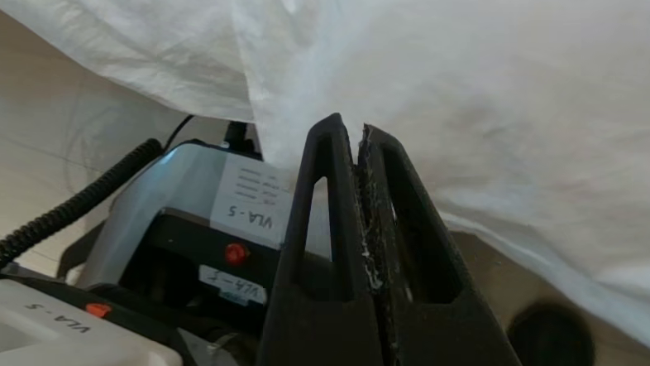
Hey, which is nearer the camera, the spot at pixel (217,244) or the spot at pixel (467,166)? spot at pixel (467,166)
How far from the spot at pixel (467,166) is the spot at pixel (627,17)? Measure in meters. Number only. 0.107
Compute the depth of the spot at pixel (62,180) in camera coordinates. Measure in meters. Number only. 1.087
